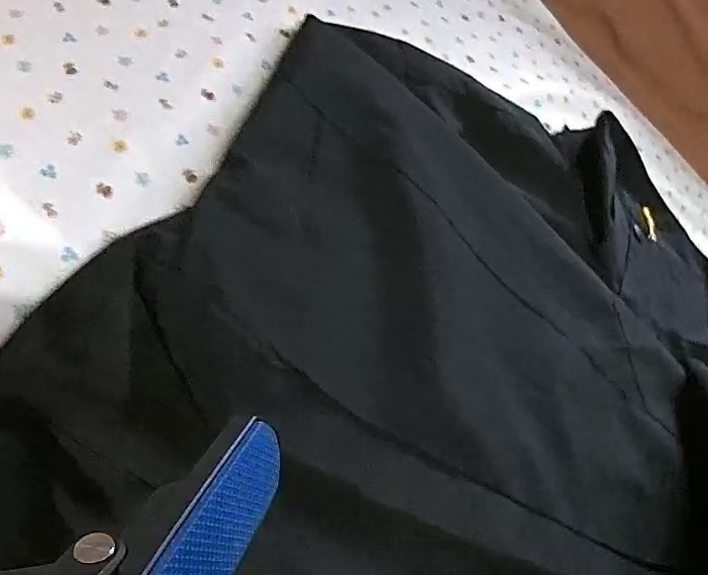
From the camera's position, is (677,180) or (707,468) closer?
(707,468)

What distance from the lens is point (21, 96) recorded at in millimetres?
234

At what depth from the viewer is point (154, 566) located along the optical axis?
0.258ft

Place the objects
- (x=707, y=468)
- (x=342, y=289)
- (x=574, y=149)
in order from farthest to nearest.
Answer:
(x=574, y=149) > (x=707, y=468) > (x=342, y=289)

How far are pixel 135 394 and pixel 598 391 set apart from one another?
0.830 ft

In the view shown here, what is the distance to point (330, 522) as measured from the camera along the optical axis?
0.730 feet

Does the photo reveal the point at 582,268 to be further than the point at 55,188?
Yes

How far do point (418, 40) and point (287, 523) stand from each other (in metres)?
0.34

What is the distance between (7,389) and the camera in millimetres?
178

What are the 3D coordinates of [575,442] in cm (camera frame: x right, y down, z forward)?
(11.5, 8.5, 30.3)

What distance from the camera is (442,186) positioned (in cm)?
32.4

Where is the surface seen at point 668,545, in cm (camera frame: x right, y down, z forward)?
(17.5, 15.7, 30.2)

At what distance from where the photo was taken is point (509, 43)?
1.557 ft

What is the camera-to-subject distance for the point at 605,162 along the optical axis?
1.296 ft

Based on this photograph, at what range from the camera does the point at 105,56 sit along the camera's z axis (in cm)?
26.7

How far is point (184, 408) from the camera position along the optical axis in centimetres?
21.3

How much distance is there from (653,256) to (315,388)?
1.051ft

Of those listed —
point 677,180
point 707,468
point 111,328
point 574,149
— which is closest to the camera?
point 111,328

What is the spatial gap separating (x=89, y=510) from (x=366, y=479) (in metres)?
0.11

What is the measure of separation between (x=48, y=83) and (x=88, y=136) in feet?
0.11

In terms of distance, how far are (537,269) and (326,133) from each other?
14.5 cm

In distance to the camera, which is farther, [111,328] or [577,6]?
[577,6]

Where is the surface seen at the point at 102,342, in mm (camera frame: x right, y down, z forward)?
(-90, 20, 203)
